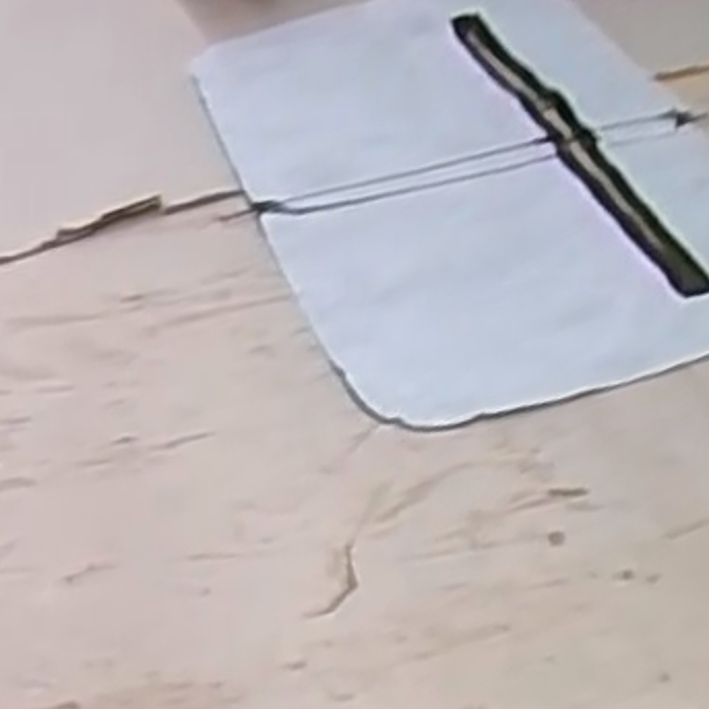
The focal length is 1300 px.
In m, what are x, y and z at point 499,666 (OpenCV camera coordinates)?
(0.027, 0.059, 0.250)

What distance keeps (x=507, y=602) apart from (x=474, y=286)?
0.099 m

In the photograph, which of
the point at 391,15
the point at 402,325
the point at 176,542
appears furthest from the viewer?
the point at 391,15

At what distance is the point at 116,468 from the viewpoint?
0.292m

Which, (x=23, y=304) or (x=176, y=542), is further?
(x=23, y=304)

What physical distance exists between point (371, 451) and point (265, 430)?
2.5 centimetres

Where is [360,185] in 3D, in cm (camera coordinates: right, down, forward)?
(0.2, -4.8, 36.8)

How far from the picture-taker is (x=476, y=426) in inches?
11.62

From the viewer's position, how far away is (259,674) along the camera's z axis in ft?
0.823

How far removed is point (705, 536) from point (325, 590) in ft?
0.261

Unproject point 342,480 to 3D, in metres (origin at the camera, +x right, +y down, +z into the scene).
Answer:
(-0.003, 0.027, 0.286)

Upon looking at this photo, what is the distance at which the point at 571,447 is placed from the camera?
0.291m

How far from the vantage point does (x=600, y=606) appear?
0.260m

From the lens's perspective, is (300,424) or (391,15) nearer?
(300,424)

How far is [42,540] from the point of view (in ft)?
0.903

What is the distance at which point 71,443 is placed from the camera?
297 mm

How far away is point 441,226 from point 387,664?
138mm

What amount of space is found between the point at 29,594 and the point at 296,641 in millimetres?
56

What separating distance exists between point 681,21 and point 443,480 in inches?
9.04

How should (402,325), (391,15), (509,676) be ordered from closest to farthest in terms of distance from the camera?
1. (509,676)
2. (402,325)
3. (391,15)

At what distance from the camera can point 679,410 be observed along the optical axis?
0.298 m

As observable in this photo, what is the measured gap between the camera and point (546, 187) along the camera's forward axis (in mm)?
361
